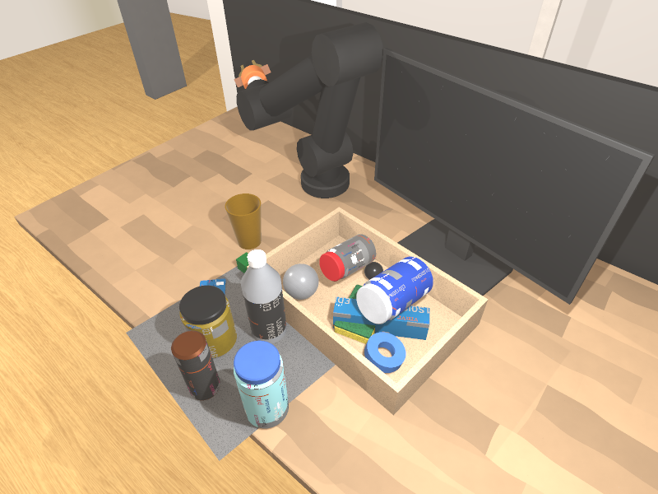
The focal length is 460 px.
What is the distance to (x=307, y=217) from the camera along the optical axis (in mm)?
1117

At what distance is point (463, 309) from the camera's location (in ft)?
2.879

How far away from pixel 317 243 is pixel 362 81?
45.0 centimetres

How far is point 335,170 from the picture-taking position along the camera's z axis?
1.156 m

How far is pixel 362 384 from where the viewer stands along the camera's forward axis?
782 mm

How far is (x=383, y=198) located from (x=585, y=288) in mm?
498

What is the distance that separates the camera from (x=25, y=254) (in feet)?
7.607

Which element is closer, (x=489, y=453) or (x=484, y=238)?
(x=489, y=453)

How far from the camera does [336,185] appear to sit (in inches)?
45.39

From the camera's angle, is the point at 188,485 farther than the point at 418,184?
Yes

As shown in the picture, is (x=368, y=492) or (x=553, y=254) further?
(x=553, y=254)

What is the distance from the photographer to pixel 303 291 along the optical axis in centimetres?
88.5

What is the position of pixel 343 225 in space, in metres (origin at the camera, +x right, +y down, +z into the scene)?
(0.033, -0.049, 1.031)

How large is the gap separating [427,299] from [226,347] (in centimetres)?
40.5

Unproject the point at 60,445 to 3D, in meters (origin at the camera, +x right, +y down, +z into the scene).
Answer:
(-0.956, 0.704, 1.623)

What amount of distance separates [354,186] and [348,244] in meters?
0.342

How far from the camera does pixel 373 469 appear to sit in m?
0.692
